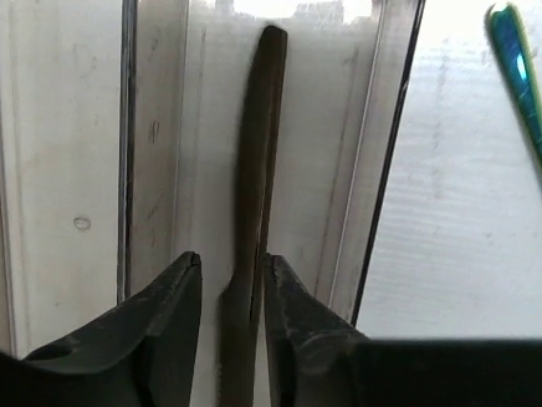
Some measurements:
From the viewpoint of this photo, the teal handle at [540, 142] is nineteen centimetres away.
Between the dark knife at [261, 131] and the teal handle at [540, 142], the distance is eleven centimetres.
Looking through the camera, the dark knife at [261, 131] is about twenty centimetres away.
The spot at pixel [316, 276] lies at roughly twenty-two centimetres from the camera.
